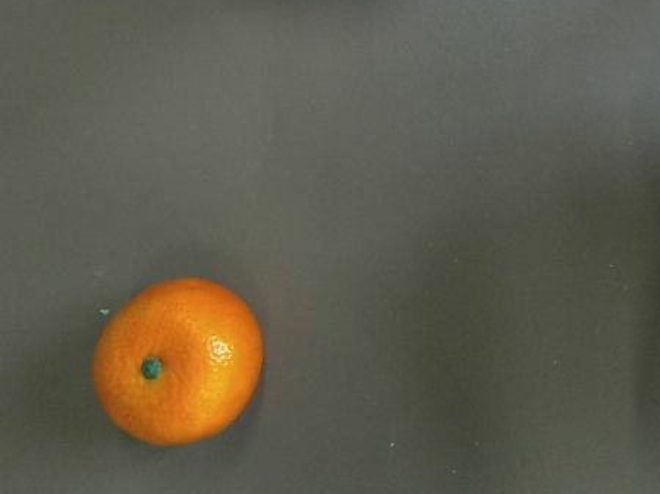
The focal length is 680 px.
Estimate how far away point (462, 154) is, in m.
0.345
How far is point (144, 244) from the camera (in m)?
0.353
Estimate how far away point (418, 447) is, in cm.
32.6
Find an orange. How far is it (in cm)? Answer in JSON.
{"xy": [179, 354], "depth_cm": 28.8}
